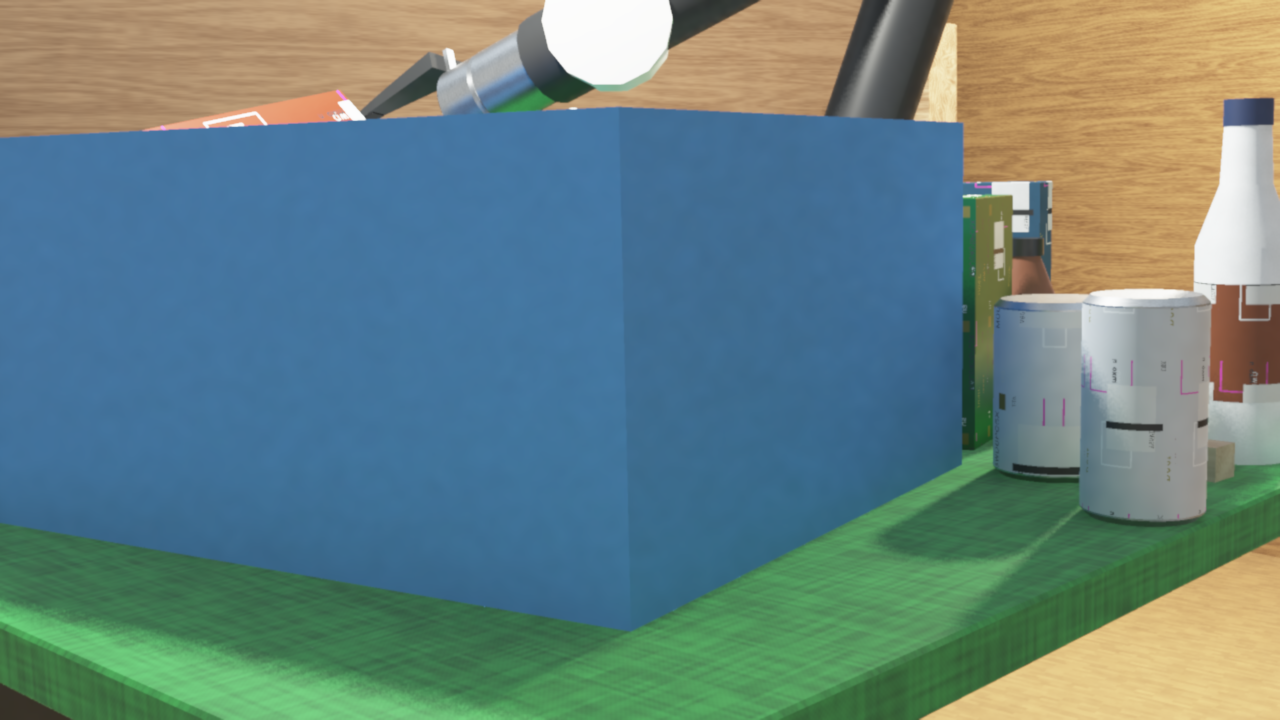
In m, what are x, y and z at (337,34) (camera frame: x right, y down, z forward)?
(-0.757, -0.814, 3.719)

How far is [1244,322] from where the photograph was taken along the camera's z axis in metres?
0.94

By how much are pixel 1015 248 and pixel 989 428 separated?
0.514 ft

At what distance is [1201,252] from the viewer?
3.127 feet

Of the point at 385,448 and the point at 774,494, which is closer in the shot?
the point at 385,448

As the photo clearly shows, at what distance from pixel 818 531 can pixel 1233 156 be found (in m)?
0.39

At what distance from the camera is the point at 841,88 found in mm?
1374

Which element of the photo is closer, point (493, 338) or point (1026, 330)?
point (493, 338)

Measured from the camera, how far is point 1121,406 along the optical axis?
78.6 cm

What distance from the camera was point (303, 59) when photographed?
144.50 inches

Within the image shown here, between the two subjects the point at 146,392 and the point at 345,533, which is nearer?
the point at 345,533

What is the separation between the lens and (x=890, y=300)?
85.3 cm

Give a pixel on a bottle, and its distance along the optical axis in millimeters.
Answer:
(1244, 287), 933 millimeters

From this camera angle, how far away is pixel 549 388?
0.64 meters

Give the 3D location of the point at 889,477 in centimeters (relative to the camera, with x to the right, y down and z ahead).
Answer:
(14.5, 6.8, 86.4)

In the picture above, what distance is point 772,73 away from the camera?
460.8 cm

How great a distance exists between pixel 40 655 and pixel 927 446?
20.45 inches

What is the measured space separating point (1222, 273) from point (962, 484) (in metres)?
0.22
